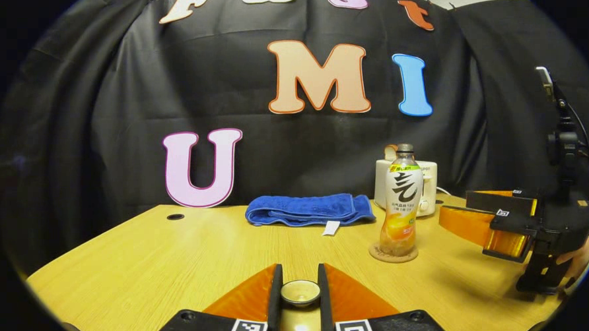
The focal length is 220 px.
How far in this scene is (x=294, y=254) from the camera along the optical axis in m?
0.323

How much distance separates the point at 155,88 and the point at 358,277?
33.95 inches

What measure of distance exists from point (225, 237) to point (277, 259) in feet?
0.486

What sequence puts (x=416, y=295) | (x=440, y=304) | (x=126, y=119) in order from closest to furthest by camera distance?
(x=440, y=304) → (x=416, y=295) → (x=126, y=119)

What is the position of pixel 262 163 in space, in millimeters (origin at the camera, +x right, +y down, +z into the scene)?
(-102, -6, 667)

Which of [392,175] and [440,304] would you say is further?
[392,175]

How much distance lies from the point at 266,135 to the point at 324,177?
24.2cm

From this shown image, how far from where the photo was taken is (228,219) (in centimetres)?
53.1

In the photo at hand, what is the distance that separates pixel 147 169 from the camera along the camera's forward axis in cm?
62.3

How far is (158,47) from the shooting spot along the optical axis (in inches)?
23.51

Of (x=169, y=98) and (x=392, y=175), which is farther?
(x=169, y=98)

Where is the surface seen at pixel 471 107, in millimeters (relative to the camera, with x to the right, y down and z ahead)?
(651, -255, 554)

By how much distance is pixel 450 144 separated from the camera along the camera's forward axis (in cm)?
61.0

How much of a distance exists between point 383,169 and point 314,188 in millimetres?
236

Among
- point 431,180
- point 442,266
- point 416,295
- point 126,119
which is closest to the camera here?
point 416,295

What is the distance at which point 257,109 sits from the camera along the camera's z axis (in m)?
0.655

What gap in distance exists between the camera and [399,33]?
24.49 inches

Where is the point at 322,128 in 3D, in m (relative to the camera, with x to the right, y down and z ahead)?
(0.089, -0.134, 0.663)

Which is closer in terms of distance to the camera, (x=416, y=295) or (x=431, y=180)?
(x=416, y=295)

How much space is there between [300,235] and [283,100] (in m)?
0.470

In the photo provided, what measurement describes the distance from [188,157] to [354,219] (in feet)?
1.816

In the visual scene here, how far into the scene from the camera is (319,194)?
68.8cm

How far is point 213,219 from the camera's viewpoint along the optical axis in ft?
1.716
